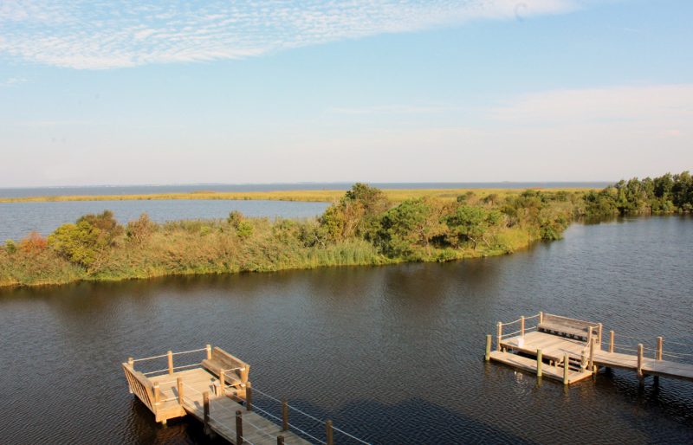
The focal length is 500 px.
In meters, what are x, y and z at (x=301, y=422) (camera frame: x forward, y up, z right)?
(16.94, -6.82, -1.55)

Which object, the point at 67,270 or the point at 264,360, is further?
the point at 67,270

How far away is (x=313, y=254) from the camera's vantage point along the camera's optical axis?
46.4 metres

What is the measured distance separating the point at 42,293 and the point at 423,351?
29791 millimetres

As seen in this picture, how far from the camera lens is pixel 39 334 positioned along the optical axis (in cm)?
2736

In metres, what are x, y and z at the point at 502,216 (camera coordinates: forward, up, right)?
(57.75, 0.65, 18.14)

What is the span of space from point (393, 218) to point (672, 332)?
26.4 m

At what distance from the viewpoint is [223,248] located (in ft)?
147

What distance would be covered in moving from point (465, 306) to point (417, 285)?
6.95 meters

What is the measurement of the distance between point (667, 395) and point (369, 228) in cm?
3338

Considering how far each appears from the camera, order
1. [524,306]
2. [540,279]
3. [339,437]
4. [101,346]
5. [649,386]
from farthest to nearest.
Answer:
1. [540,279]
2. [524,306]
3. [101,346]
4. [649,386]
5. [339,437]

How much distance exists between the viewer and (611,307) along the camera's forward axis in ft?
99.6

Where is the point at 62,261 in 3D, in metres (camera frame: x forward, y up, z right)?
(41.38, -3.28, -23.58)

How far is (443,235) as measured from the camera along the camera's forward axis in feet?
174

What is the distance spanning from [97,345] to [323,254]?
23.8 metres

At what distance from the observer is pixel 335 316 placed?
29.7 m

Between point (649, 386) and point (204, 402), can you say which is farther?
point (649, 386)

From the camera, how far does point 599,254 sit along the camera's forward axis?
164 ft

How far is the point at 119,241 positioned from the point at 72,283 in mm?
5611

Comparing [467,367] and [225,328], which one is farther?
[225,328]

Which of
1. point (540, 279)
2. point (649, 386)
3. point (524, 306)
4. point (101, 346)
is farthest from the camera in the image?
point (540, 279)

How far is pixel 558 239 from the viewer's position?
2494 inches

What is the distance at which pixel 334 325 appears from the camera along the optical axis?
2786 cm
